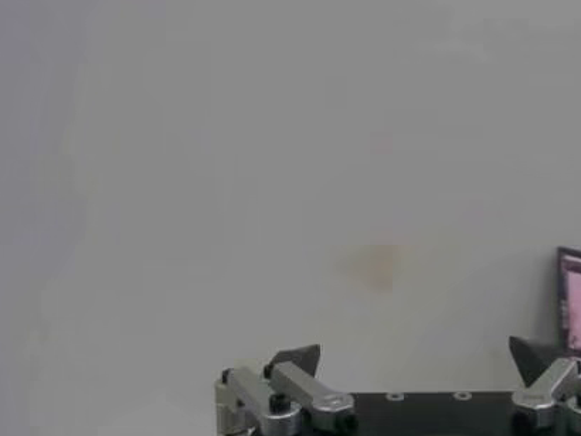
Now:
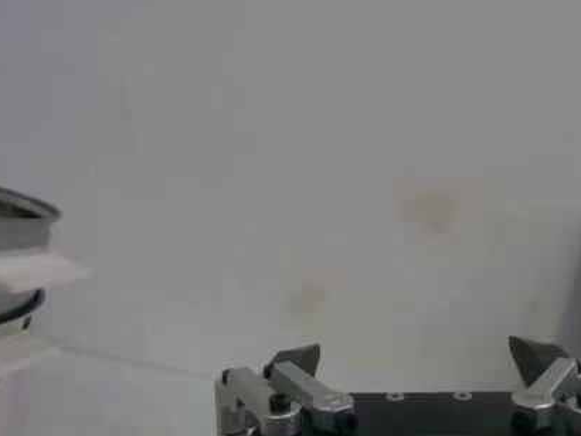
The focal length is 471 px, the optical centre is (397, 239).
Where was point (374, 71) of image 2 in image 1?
[302, 123]
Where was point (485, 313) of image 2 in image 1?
[441, 371]
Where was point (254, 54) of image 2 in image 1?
[170, 114]
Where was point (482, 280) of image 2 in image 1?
[435, 335]
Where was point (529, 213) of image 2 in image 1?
[480, 258]
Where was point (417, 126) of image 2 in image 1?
[352, 177]
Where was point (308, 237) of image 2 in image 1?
[239, 304]
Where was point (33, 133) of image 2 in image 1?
out of view
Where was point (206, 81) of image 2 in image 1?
[118, 146]
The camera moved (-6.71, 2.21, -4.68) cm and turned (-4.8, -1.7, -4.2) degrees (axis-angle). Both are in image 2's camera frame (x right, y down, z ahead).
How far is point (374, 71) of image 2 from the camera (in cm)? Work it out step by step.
Match in image 1: (302, 123)
Lens distortion: small
Without the rotation = (302, 123) rotated by (4.8, 1.7, 4.2) degrees = (325, 75)
Disparity in x = 325 - 374 = -49 px
Pixels from centre = 325 - 397 = -72 px
Depth = (focal length * move right - pixels from centre * move ahead) / disparity = (471 * (-6.71) - (-72) * (-4.68)) / (-49) = (-3160.41 - 336.96) / (-49) = -3497.37 / (-49) = 71.4 cm
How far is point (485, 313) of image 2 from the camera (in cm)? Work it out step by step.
Match in image 1: (441, 371)
Lens distortion: small
Without the rotation = (441, 371) rotated by (4.8, 1.7, 4.2) degrees = (446, 333)
Disparity in x = 446 - 485 = -39 px
Pixels from centre = 446 - 397 = 49 px
Depth = (focal length * move right - pixels from centre * move ahead) / disparity = (471 * (-6.71) - 49 * (-4.68)) / (-39) = (-3160.41 - (-229.32)) / (-39) = -2931.09 / (-39) = 75.2 cm
